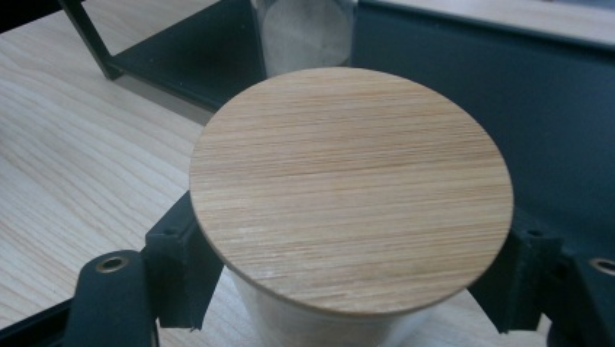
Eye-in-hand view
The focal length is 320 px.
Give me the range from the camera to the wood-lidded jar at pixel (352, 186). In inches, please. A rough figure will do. It's 3 inches away.
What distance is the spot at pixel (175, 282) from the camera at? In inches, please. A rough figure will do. Its depth is about 3 inches.
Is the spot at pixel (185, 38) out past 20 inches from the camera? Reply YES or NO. NO
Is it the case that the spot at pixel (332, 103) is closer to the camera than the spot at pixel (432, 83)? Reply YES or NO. YES
